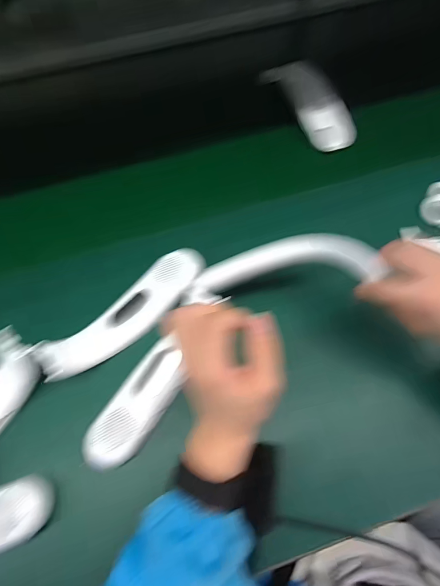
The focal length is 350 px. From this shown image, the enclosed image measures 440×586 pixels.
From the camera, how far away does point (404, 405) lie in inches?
15.99

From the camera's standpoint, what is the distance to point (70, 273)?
2.577 feet

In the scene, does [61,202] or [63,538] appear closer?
[63,538]

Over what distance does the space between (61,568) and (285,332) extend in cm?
56.5

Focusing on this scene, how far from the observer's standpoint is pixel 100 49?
78.2 cm

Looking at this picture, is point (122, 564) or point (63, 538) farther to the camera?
point (63, 538)

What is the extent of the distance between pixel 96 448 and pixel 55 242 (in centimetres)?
55.0

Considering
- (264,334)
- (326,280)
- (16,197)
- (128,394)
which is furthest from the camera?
(16,197)

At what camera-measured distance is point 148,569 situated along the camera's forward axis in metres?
0.261

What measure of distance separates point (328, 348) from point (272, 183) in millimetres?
517

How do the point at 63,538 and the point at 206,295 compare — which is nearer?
the point at 206,295

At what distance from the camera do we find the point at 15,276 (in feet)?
2.274

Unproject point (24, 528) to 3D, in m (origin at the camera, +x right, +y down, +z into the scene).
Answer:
(-0.175, 0.212, 0.314)

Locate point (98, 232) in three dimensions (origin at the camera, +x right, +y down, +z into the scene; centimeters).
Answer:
(-28.9, -14.3, 83.2)

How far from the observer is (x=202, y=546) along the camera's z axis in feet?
0.836

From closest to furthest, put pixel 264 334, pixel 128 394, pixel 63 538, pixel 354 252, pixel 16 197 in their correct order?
pixel 264 334 → pixel 354 252 → pixel 128 394 → pixel 63 538 → pixel 16 197

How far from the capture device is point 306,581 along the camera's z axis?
409mm

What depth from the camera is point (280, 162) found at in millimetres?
831

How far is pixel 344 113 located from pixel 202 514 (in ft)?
1.808

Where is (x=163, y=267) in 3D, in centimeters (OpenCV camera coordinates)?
(-6.7, -3.1, 41.9)

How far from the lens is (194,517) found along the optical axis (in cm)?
26.5

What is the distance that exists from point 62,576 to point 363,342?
25.01 inches
